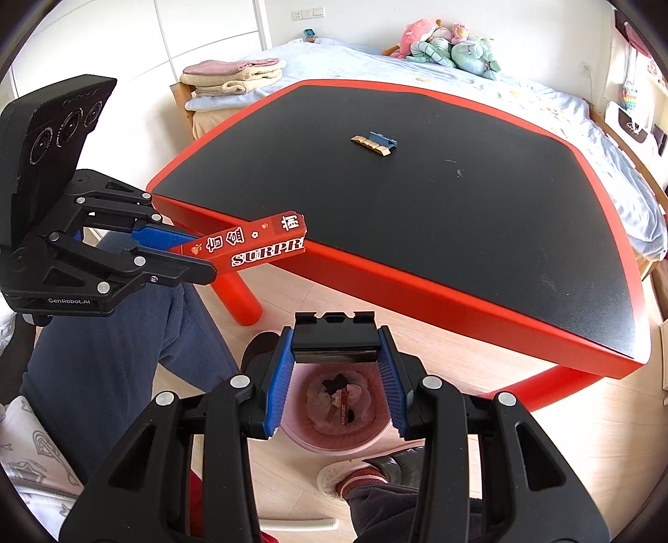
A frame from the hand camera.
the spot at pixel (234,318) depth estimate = 26.1 inches.
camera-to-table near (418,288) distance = 7.0 inches.
